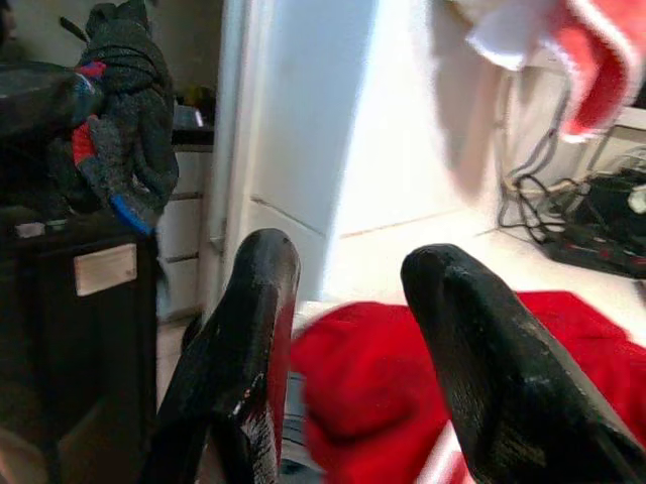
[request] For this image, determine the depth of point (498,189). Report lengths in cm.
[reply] 54.8 centimeters
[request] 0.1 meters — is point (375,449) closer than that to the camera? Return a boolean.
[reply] false
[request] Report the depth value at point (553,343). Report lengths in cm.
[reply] 6.4 centimeters
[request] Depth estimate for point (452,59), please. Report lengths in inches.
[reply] 14.2 inches
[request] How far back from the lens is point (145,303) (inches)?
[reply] 20.8 inches
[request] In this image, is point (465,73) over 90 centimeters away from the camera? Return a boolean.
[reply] false
